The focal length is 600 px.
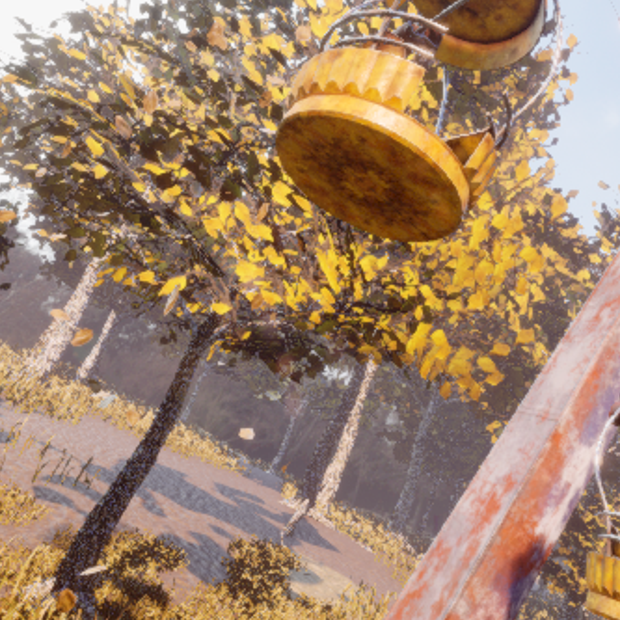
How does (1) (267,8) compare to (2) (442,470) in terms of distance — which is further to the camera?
(2) (442,470)

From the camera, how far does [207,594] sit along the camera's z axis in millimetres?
19544

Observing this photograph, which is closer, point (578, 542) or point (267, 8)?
point (267, 8)

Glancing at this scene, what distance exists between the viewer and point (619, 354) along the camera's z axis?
1044 centimetres

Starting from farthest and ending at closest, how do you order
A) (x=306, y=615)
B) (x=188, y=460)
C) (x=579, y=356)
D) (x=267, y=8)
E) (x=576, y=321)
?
(x=188, y=460) → (x=306, y=615) → (x=267, y=8) → (x=576, y=321) → (x=579, y=356)

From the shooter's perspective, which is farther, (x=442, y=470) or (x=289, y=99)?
(x=442, y=470)

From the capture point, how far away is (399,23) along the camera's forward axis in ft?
49.2

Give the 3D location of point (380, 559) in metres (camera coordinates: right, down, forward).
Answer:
(4.67, 15.14, 38.57)

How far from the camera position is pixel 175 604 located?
1826 cm

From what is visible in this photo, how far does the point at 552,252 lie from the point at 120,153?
3476 centimetres

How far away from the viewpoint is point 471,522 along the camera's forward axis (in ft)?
32.4

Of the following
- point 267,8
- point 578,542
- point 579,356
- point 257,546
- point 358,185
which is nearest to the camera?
point 358,185

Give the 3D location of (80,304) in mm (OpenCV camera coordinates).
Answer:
(-18396, -884, 52090)

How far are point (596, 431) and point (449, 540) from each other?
123 inches

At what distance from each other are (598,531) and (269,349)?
71.1 ft

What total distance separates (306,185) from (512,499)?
272 inches

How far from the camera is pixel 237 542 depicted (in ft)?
83.6

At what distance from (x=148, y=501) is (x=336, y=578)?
9.02 m

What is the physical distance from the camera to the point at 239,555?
25141 millimetres

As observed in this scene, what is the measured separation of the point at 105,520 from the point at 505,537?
10300 millimetres

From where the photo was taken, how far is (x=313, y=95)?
4119 mm

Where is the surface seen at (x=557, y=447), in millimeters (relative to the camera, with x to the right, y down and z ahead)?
(4186, 2265, 9841)

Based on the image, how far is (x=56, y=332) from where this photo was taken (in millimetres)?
51104
